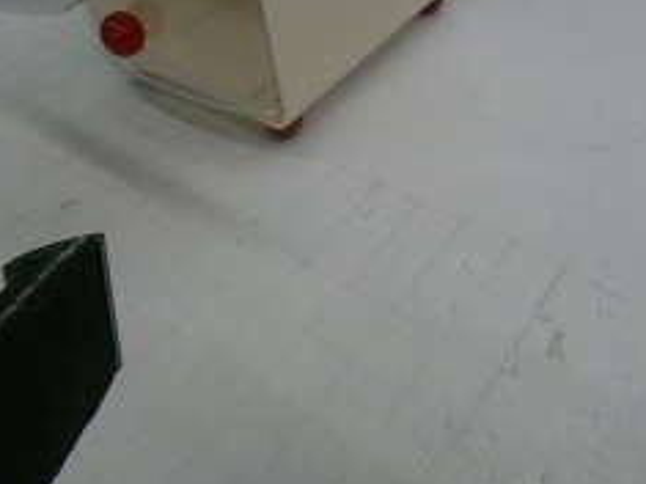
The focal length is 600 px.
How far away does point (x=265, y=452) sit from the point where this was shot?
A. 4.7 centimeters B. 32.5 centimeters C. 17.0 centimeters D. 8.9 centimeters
C
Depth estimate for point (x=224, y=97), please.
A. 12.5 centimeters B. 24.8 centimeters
B
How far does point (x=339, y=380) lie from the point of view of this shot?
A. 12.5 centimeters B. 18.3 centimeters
B
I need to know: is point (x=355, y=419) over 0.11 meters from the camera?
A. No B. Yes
B
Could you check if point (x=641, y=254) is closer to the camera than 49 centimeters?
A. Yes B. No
A
